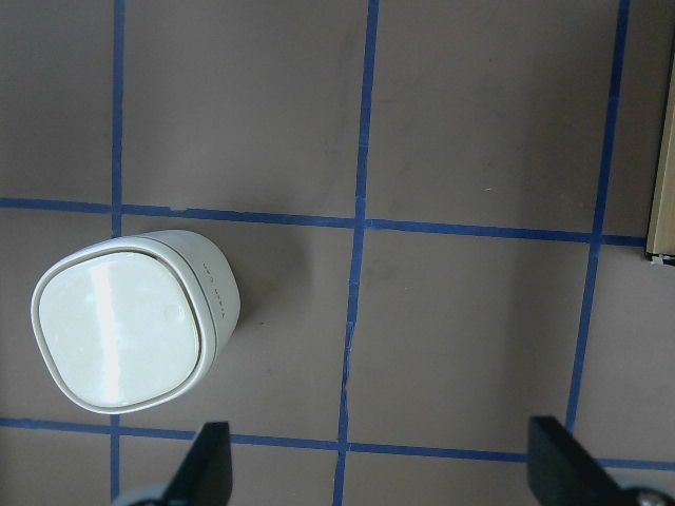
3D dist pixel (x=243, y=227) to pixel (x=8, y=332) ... 27 cm
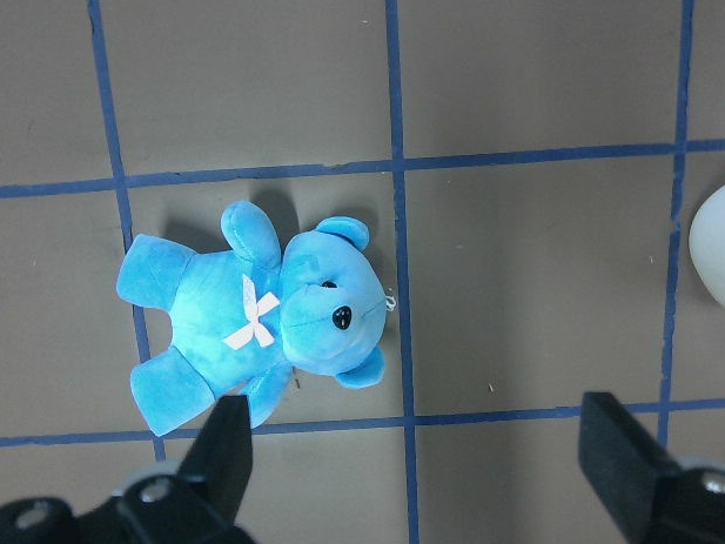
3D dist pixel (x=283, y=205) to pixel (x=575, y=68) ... 27 cm
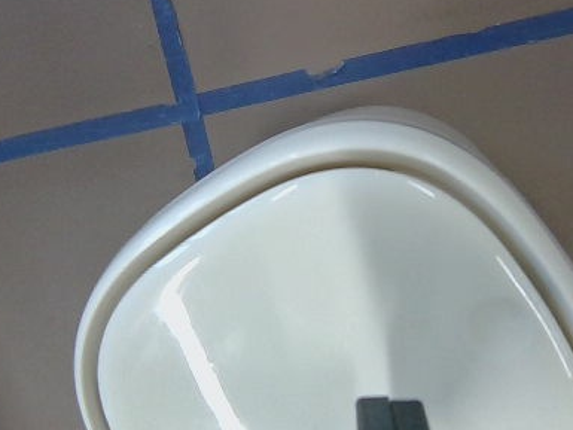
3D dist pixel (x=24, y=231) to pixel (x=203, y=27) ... 13 cm
